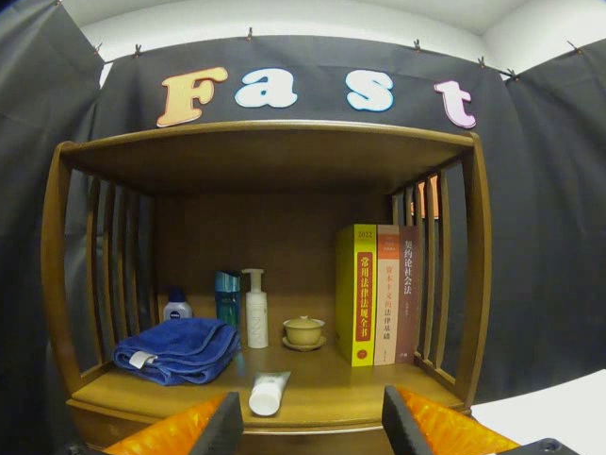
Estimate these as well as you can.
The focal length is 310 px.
Estimate the true distance between the point at <202, 226> and the point at <243, 111>. Tell me briefly. Answer: It's about 702 millimetres.
depth of the point at <202, 226>
Tell me briefly. Answer: About 702 millimetres from the camera.
Determine whether the point at <555, 350> or the point at <527, 145> is closer to the camera. Tell me briefly. Answer: The nearer one is the point at <555, 350>.
is the camera less than 800 millimetres away from the point at <474, 206> Answer: yes
Need depth of the point at <243, 111> from the camera. Tell me briefly. Answer: 1158 millimetres from the camera.
